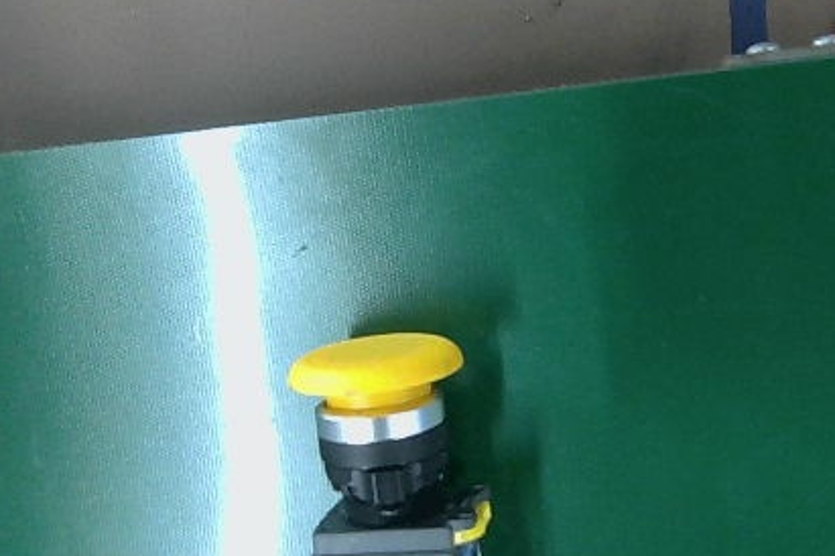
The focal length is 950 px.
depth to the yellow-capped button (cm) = 20.6
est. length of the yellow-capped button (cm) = 3.7
